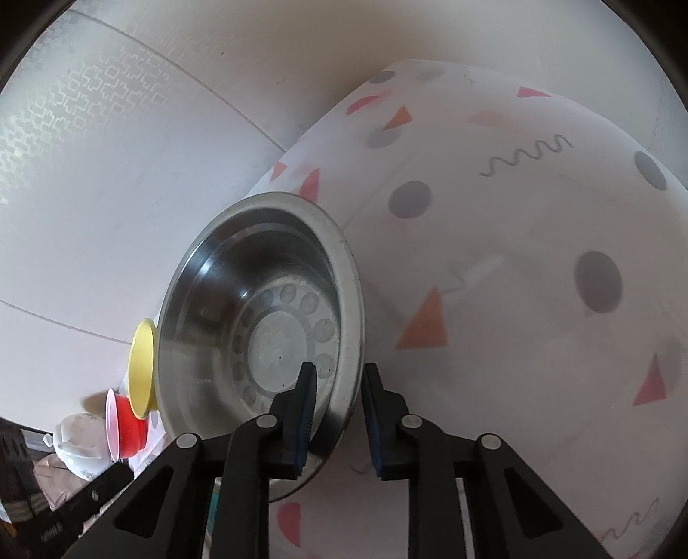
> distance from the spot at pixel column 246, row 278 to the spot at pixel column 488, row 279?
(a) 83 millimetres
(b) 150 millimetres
(b) 150 millimetres
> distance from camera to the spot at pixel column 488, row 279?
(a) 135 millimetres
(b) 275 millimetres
(a) 135 millimetres
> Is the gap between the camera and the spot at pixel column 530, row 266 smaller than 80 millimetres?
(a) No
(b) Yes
(a) No
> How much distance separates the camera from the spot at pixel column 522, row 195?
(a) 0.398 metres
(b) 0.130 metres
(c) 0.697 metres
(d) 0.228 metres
(b) 0.130 metres
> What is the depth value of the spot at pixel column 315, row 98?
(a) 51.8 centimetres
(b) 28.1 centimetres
(b) 28.1 centimetres
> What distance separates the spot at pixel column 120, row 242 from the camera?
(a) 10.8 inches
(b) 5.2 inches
(a) 10.8 inches
